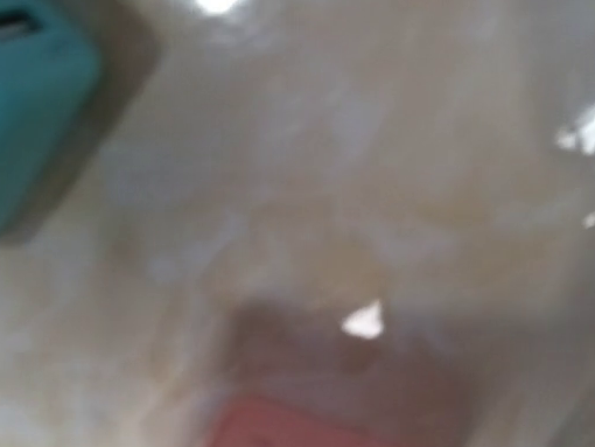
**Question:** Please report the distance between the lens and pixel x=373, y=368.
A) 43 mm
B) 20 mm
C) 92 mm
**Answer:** C

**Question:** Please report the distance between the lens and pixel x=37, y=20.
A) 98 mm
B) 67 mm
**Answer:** B

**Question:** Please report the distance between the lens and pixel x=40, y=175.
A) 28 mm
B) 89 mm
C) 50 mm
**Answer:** B

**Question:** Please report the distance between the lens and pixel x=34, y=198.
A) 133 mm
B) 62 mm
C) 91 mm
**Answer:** C

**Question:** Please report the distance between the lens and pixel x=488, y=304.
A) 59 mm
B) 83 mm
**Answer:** B

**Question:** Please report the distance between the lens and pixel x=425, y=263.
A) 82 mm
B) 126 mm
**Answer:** A

